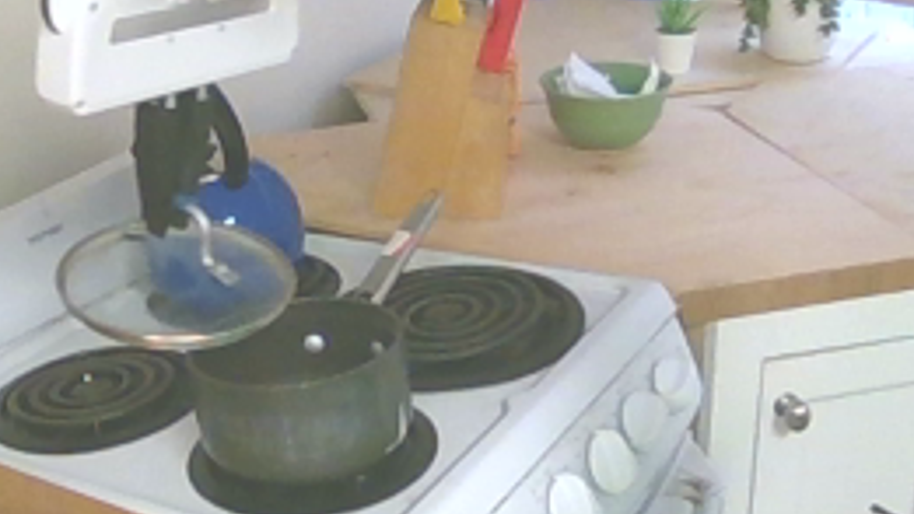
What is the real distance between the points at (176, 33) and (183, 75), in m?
0.028
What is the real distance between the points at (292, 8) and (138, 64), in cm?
13.5
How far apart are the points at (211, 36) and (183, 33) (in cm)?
2.5
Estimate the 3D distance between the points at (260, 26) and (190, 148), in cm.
9.1
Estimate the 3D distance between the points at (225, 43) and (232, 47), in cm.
0.7
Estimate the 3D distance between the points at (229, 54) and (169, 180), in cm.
8.8
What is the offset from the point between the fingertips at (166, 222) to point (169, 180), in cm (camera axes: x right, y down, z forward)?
0.5, -2.6, -2.5
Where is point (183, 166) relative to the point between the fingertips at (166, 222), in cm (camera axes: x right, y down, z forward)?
1.3, -3.5, -1.9
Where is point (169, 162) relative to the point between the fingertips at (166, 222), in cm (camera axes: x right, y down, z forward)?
0.5, -3.7, -3.0
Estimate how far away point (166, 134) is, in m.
0.878
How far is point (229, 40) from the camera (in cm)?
88.6
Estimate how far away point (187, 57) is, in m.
0.861
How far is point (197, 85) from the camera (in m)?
0.887
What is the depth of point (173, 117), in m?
0.878
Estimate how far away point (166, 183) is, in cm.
89.2
